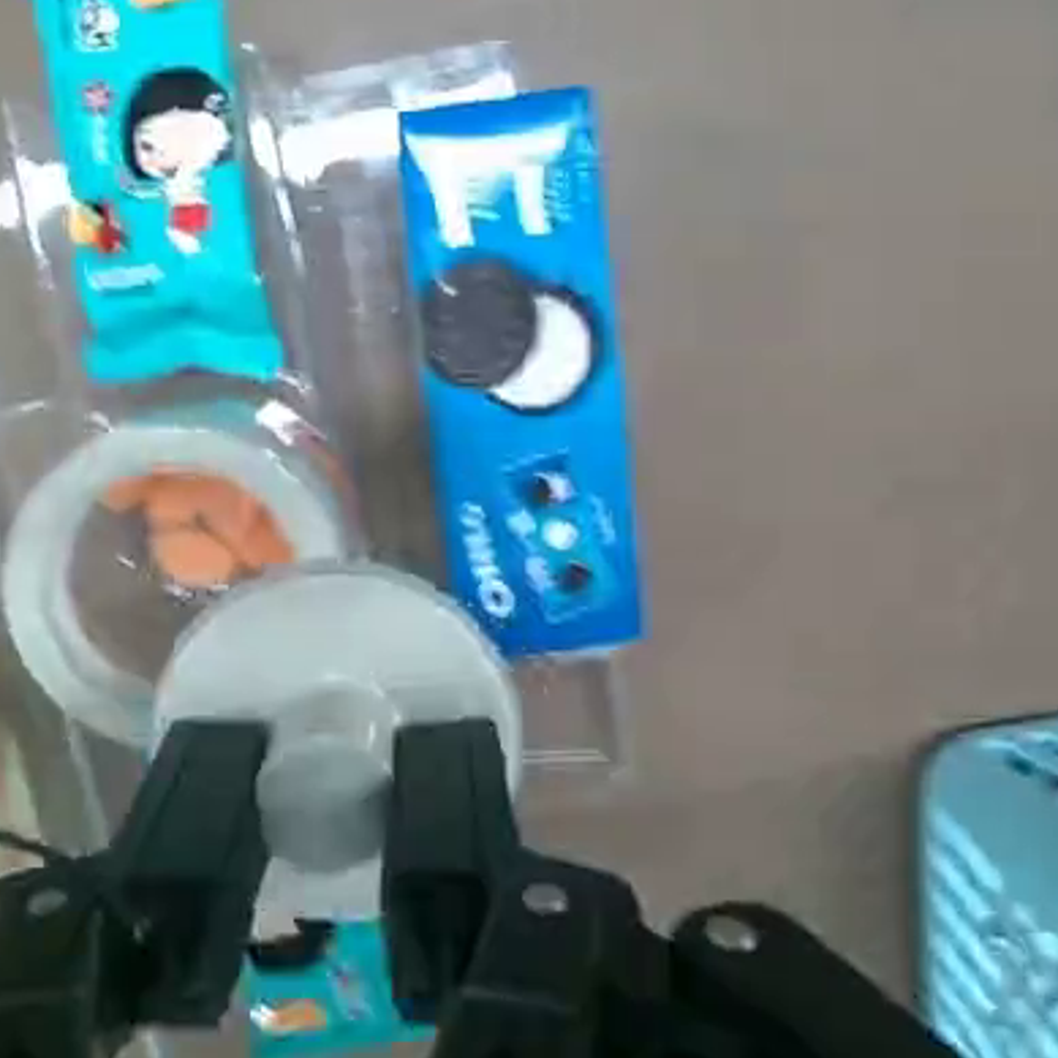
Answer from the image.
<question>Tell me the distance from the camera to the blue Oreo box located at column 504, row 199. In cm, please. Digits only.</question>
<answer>31.8</answer>
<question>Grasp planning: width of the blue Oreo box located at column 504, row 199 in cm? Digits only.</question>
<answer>6.2</answer>
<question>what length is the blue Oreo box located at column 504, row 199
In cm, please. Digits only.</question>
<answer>17.3</answer>
